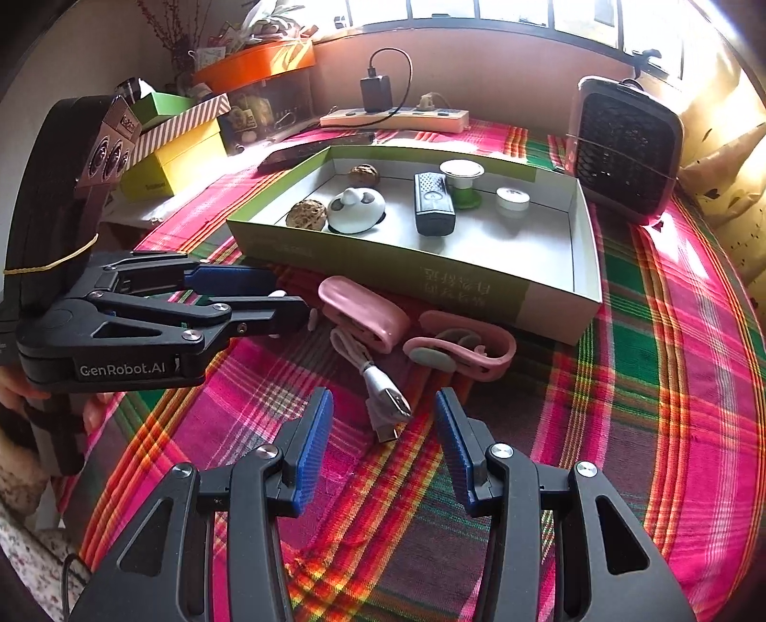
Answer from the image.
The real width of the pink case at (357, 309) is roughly 22 mm.
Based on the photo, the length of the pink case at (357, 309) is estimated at 48 mm.
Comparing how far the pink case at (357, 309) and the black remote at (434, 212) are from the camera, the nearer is the pink case.
